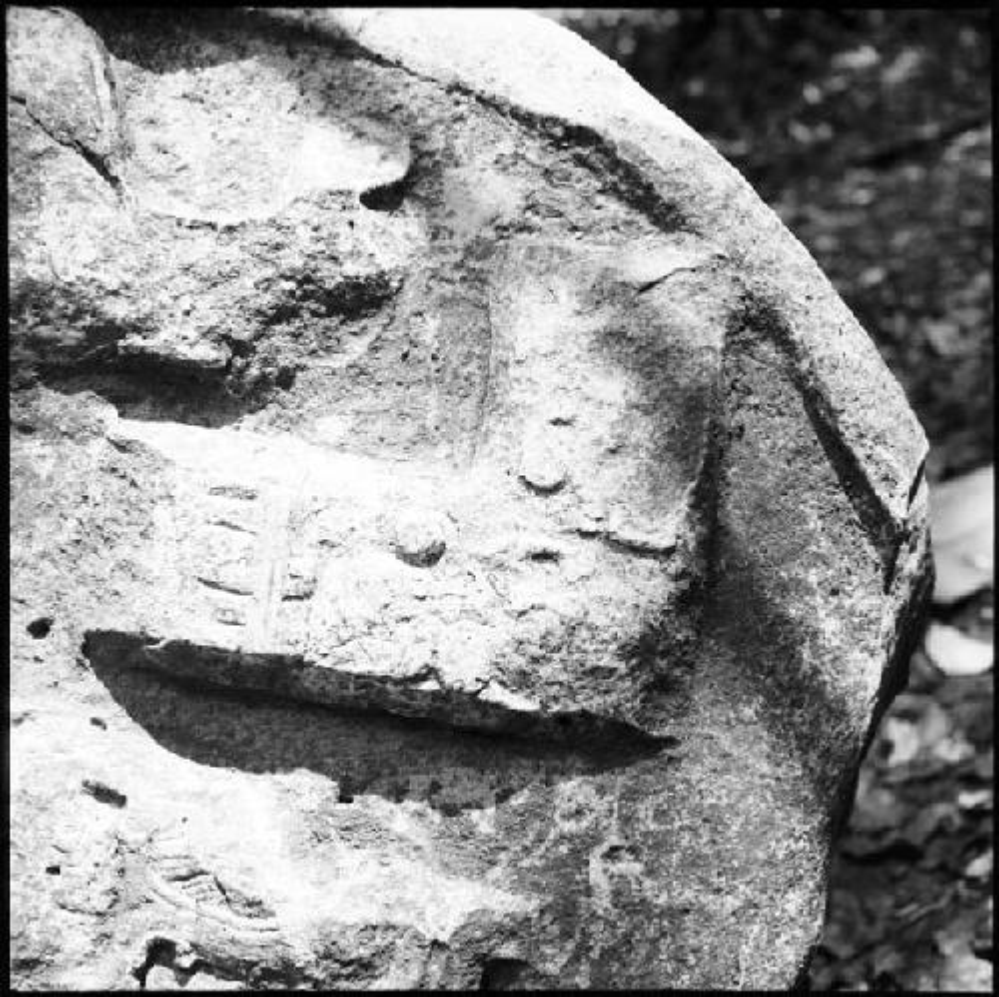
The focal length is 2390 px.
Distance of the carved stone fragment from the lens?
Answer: 1.46 meters
